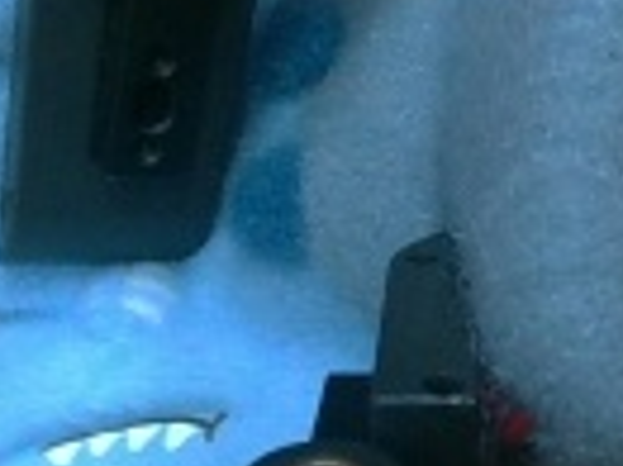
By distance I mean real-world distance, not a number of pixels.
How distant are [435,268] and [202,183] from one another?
0.03 meters

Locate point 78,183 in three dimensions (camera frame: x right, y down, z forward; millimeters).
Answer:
(-23, -5, 111)

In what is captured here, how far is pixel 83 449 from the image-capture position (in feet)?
0.37

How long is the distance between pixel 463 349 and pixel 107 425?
2.01 inches

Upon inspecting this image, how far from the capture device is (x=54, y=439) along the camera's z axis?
0.390 ft

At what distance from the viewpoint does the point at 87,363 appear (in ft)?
0.38

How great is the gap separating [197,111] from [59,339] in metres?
0.03

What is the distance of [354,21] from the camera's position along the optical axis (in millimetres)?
116

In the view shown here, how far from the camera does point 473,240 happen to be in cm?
8.7

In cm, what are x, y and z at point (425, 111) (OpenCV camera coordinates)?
(1.1, -1.1, 9.8)

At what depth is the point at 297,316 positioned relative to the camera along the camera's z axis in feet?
0.35

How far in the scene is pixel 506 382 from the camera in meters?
0.08

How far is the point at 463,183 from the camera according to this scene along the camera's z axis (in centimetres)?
9.1

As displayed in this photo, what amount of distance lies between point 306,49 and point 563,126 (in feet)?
0.15

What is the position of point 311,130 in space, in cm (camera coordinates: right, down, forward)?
(0.0, -1.1, 11.0)

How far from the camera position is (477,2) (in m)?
0.10
